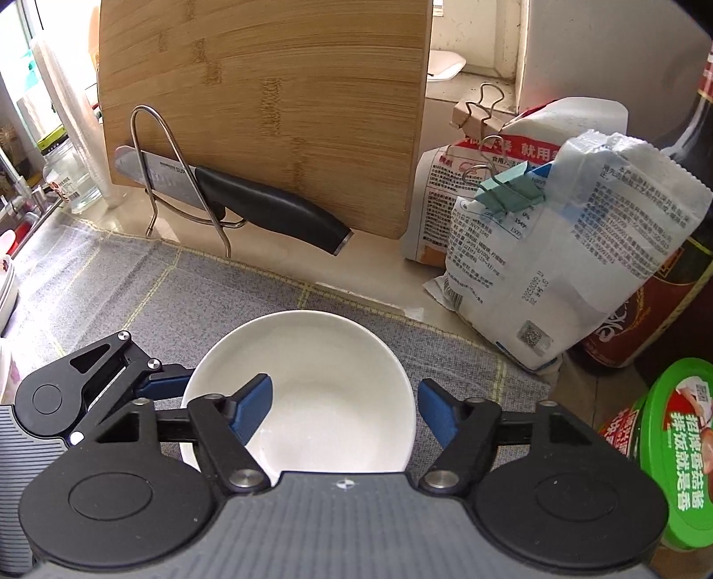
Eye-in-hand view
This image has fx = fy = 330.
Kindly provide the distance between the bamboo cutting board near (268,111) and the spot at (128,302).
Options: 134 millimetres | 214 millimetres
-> 214 millimetres
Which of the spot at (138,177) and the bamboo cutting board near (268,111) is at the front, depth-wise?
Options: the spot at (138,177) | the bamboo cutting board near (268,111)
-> the bamboo cutting board near (268,111)
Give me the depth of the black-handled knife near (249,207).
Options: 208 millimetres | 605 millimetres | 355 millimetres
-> 208 millimetres
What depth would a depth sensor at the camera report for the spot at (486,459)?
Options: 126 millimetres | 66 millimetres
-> 66 millimetres
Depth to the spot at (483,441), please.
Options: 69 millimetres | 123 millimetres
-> 69 millimetres
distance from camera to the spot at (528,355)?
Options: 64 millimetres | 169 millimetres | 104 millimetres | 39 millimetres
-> 169 millimetres
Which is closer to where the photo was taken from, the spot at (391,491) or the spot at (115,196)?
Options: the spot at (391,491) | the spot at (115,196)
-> the spot at (391,491)
